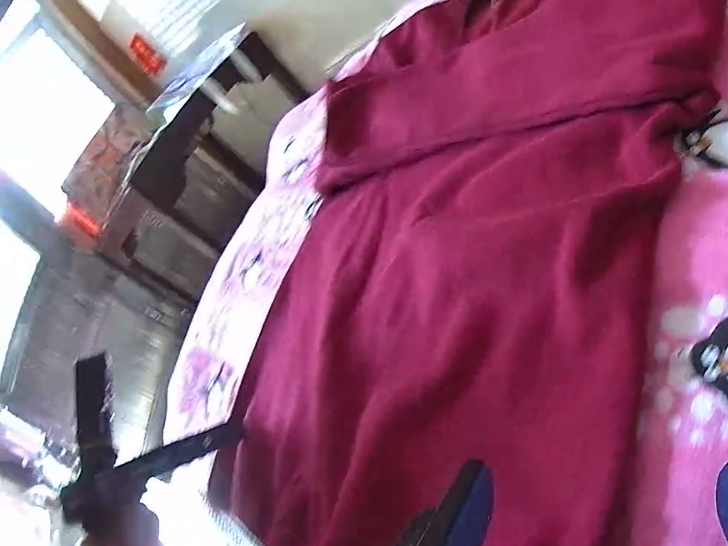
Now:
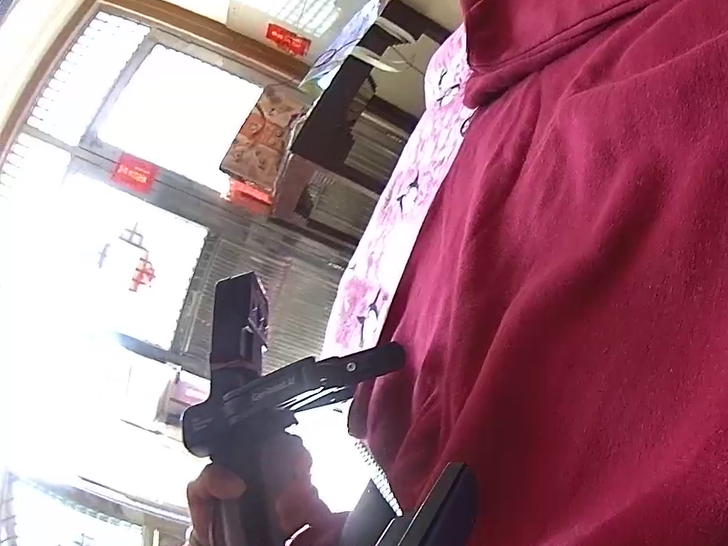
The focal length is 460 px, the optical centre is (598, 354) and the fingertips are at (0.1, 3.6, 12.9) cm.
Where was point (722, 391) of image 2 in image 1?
[540, 494]
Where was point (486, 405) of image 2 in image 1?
[358, 493]
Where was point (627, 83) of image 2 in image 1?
[468, 226]
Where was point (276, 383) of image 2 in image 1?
[148, 462]
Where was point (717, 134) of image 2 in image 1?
[538, 290]
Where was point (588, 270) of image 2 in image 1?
[434, 390]
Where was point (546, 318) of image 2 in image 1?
[401, 426]
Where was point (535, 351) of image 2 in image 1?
[393, 452]
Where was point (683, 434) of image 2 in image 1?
[515, 516]
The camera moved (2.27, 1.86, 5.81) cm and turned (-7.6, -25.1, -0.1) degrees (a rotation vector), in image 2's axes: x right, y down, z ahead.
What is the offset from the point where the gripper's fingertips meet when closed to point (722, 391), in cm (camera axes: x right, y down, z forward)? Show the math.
Same point in image 1: (540, 494)
Lens distortion: too large to triangulate
Depth ≈ 11.6 cm
Right of the camera = (x - centre x) * depth / focal length = (722 - 598) * 11.6 / 460 = 3.1 cm
Down from the camera = (y - centre y) * depth / focal length = (391 - 354) * 11.6 / 460 = 0.9 cm
Offset = (right, down, depth) - fingertips = (3.1, 0.9, 11.6) - (0.1, 3.6, 12.9) = (3.0, -2.7, -1.3) cm
Between the fingers? no
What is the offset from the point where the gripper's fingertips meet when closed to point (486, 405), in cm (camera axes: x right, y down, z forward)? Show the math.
Same point in image 1: (358, 493)
Lens distortion: too large to triangulate
Depth ≈ 18.1 cm
Right of the camera = (x - centre x) * depth / focal length = (486 - 598) * 18.1 / 460 = -4.4 cm
Down from the camera = (y - centre y) * depth / focal length = (405 - 354) * 18.1 / 460 = 2.0 cm
Offset = (right, down, depth) - fingertips = (-4.4, 2.0, 18.1) - (0.1, 3.6, 12.9) = (-4.5, -1.6, 5.2) cm
Between the fingers? no
